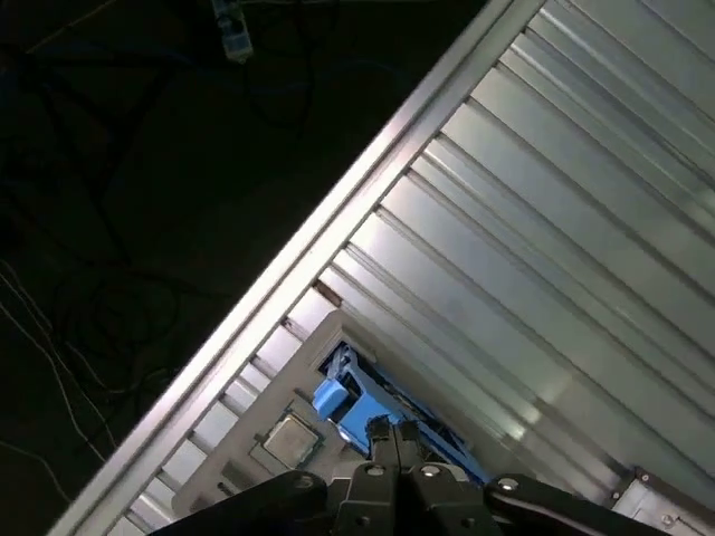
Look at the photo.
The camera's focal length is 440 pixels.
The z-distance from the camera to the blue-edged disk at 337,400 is 19.6 centimetres.
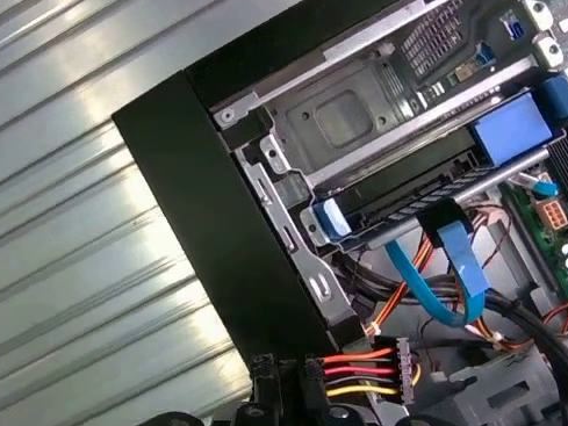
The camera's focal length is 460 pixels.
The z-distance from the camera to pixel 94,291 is 36.9 centimetres.
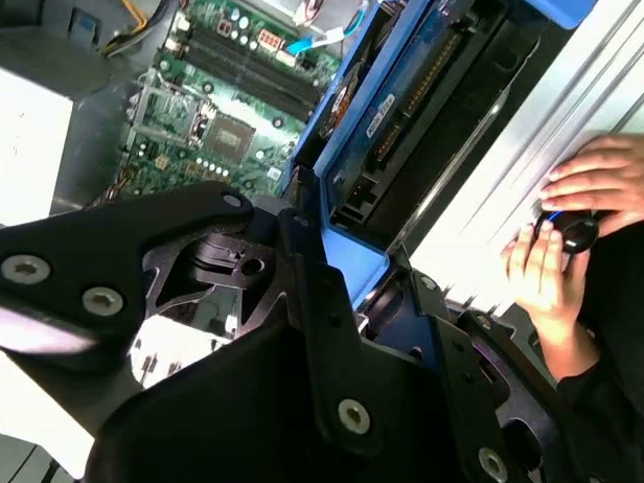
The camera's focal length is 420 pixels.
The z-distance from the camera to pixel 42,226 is 7.2 centimetres.
